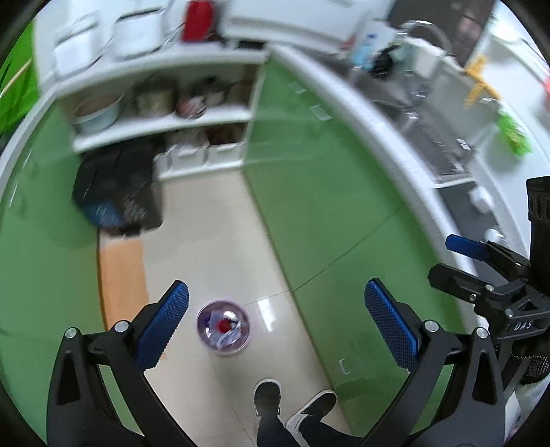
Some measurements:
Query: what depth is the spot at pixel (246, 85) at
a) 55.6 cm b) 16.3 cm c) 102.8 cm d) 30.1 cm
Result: c)
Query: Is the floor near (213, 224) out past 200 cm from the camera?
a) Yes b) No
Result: b)
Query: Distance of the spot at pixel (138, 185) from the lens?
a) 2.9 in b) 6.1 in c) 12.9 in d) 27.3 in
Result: d)
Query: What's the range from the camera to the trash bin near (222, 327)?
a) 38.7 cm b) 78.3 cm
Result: b)
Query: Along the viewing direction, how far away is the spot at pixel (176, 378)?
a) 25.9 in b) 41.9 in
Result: a)
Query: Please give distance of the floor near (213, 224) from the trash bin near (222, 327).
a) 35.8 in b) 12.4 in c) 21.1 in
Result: c)
